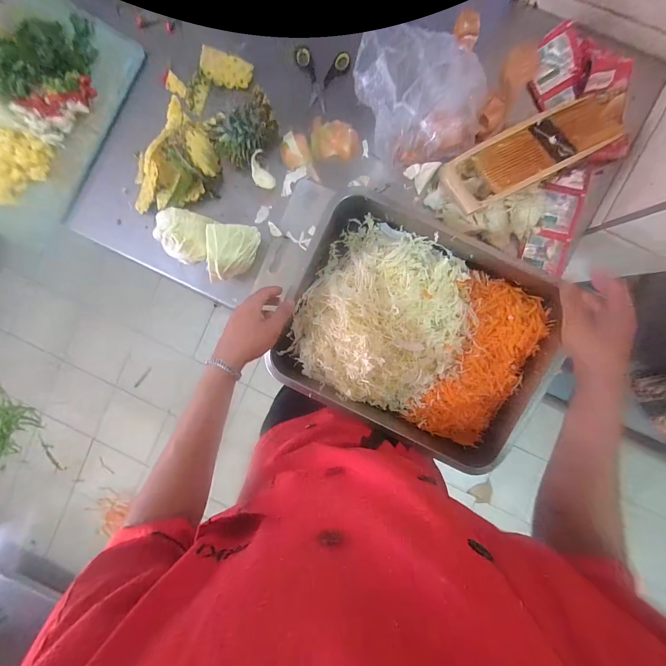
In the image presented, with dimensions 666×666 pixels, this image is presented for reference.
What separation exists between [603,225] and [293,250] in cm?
52.0

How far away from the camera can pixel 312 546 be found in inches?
9.20

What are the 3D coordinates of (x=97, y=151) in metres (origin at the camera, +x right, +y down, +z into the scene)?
(-0.450, -0.347, 0.586)

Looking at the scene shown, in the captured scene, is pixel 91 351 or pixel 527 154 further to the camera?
pixel 91 351

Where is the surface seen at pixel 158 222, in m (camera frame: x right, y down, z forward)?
(-0.297, -0.188, 0.520)

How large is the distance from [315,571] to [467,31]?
75.9 cm

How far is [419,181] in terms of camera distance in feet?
1.750

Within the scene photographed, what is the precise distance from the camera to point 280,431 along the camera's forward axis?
0.577m

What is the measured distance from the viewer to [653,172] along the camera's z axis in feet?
1.455

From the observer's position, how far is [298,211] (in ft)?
1.834

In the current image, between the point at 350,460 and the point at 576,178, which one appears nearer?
the point at 350,460

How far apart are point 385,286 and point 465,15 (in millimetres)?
474

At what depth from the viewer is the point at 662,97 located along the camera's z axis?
0.502 meters

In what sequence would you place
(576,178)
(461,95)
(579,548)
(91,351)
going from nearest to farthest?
1. (579,548)
2. (461,95)
3. (576,178)
4. (91,351)

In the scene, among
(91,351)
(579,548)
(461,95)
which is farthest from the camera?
(91,351)

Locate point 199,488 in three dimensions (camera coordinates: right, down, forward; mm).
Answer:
(-166, 193, 380)

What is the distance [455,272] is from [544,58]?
37.3cm

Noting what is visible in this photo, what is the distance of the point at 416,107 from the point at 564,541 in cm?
61.3

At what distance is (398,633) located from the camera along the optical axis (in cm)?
16.6

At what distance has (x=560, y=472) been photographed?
388 mm

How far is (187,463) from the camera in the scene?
364 mm

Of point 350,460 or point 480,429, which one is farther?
point 480,429

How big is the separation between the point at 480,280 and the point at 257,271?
401 mm
